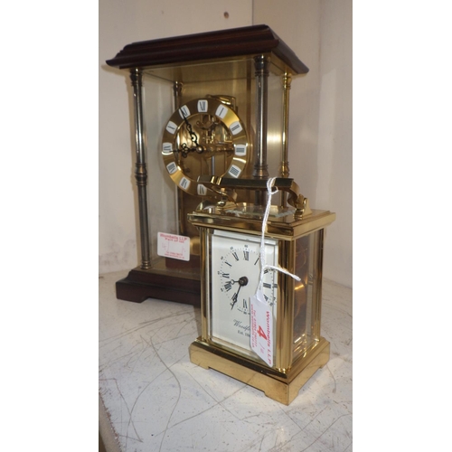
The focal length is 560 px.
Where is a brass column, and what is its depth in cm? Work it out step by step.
Pixel: (141, 167)
Opposite edges: (136, 68), (145, 268)
Span in pixels = sqrt((145 - 136)**2 + (268 - 68)**2) = 200 px
Physical span ~ 17.7 cm
Depth = focal length * physical span / span in pixels = 560 * 17.7 / 200 = 49.6 cm
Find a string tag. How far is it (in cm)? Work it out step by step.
Pixel: (258, 300)
Opposite edges: (262, 358), (269, 179)
Span in pixels = sqrt((269 - 262)**2 + (358 - 179)**2) = 179 px
Physical span ~ 11.1 cm
Depth = focal length * physical span / span in pixels = 560 * 11.1 / 179 = 34.7 cm
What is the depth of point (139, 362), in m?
0.389
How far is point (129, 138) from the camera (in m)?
0.575
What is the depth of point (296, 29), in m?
0.535
